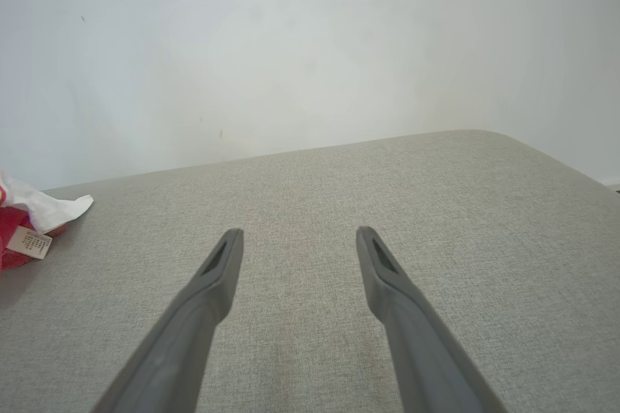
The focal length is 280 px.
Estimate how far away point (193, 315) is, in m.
0.072
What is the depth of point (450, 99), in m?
0.609
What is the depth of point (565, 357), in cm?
15.5
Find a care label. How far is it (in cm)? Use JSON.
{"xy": [29, 243], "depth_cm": 26.0}
